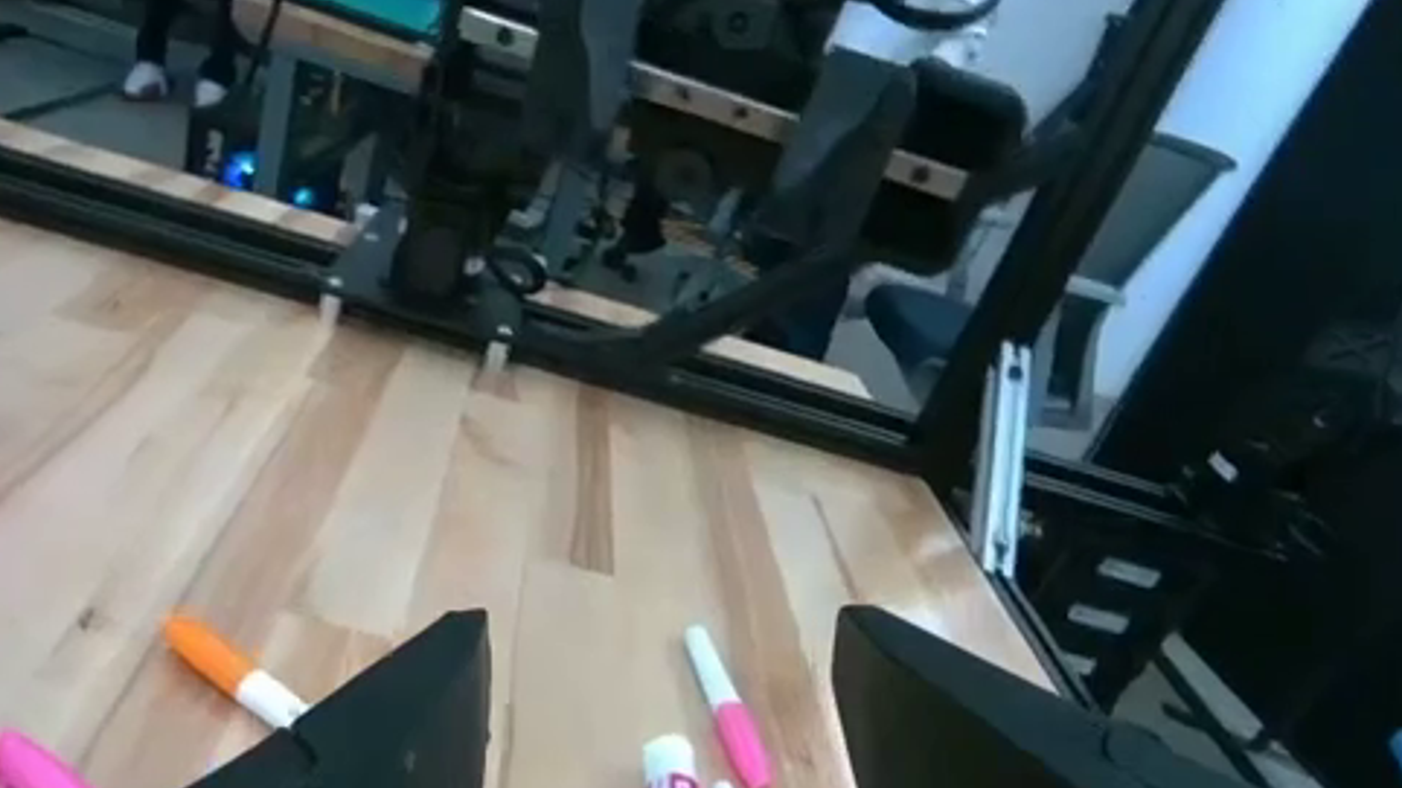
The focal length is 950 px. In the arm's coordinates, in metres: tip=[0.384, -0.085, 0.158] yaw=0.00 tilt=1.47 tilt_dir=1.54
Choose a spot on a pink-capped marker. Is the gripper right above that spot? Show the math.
Pink-capped marker: pixel (33, 783)
Spot straight below the gripper: below the picture
Offset right in the picture ≈ -0.121 m
Offset up in the picture ≈ 0.097 m
Picture right, in the arm's axes = (cos(yaw), sin(yaw)) = (cos(0.00), sin(0.00)) = (1.000, 0.000)
Picture up, in the arm's axes = (-sin(yaw), cos(yaw)) = (0.000, 1.000)
Move = offset right × picture right + offset up × picture up = -0.121 × (1.000, 0.000) + 0.097 × (0.000, 1.000) = (-0.121, 0.097) m
Goal = tip + move = (0.384, -0.085) + (-0.121, 0.097) = (0.263, 0.012) m
Distance to move = √((-0.121)² + 0.097²) = 0.155 m
Lined up (within 0.02 m)? 0.155 ≥ 0.02, so no
